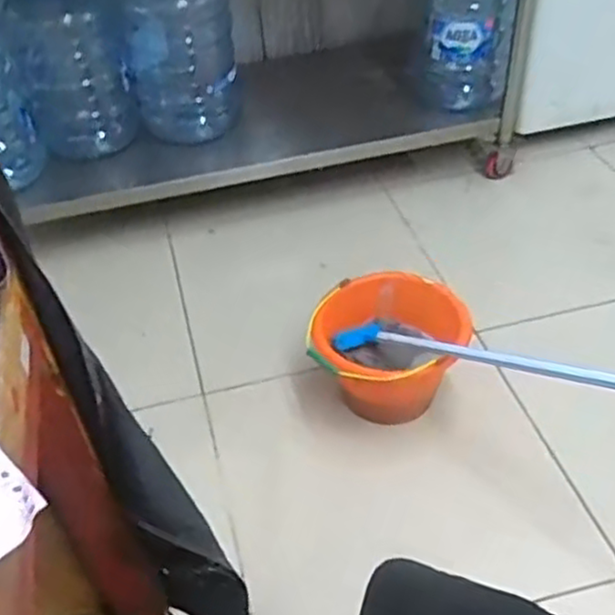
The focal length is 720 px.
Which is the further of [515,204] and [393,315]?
[515,204]

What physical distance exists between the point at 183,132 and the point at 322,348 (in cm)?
82.9

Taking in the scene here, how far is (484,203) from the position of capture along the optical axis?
200.8 centimetres

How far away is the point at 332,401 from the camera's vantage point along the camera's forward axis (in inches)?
56.68

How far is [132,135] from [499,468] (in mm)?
1194

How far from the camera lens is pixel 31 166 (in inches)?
70.87

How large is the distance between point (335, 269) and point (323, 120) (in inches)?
15.55

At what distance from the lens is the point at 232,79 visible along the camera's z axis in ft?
5.831

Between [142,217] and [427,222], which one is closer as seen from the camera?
[142,217]

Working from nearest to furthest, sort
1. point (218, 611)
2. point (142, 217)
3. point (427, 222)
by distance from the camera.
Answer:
point (218, 611) < point (142, 217) < point (427, 222)

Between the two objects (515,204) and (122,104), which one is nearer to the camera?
(122,104)

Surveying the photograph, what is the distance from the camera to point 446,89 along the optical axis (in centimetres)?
192.1

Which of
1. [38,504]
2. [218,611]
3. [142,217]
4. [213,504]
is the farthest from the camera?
[142,217]

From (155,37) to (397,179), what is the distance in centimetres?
69.6

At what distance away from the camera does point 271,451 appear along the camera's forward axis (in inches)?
54.72

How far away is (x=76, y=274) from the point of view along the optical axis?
1.566 m

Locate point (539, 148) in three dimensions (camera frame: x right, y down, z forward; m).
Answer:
(0.638, -0.431, 2.074)

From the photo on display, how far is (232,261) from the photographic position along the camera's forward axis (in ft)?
5.918

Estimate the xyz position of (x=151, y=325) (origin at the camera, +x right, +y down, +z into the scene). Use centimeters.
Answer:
(-34.3, 4.4, 158.0)

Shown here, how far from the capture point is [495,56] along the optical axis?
6.078ft

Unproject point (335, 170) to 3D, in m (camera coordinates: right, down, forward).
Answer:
(0.072, -0.351, 1.945)

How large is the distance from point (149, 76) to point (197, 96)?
4.68 inches

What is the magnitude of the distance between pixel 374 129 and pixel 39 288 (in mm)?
1522
